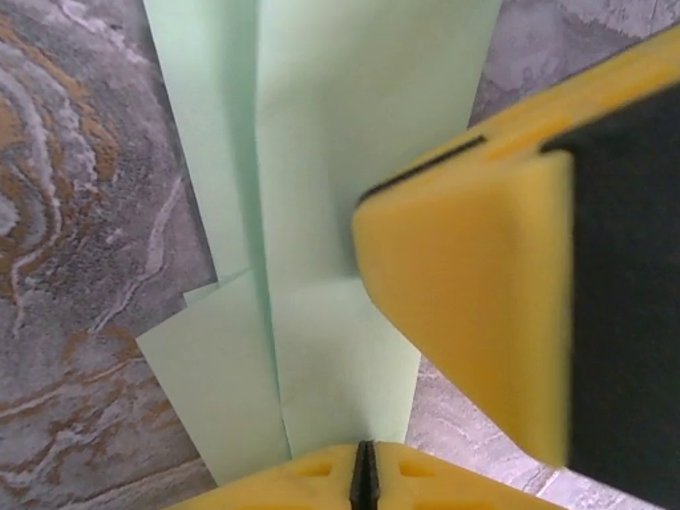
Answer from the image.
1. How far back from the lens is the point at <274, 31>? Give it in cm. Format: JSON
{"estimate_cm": 8.1}
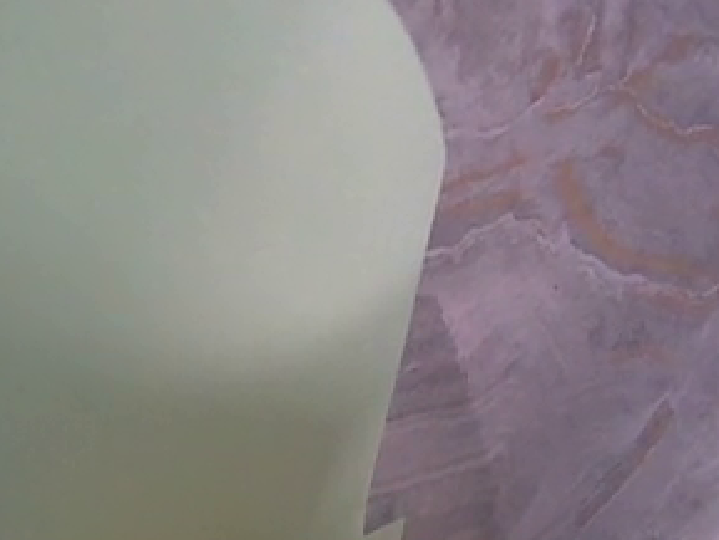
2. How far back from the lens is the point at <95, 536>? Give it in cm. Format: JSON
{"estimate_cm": 7.4}
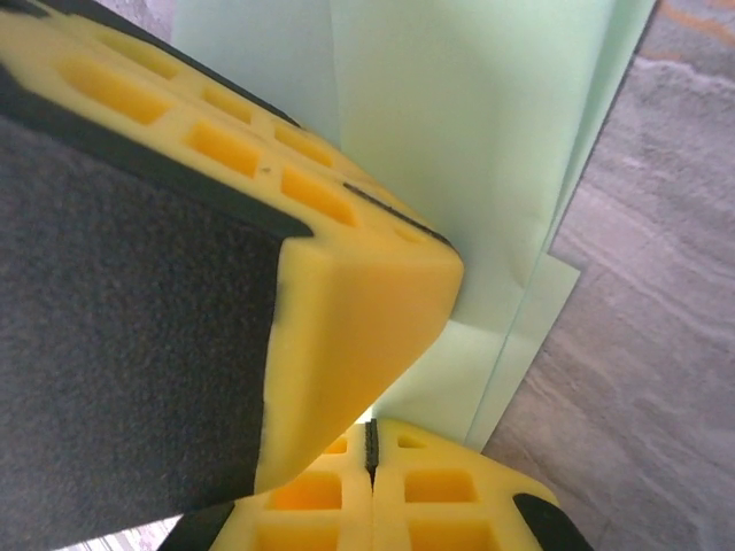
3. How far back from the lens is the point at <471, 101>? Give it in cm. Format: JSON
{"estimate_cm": 6.8}
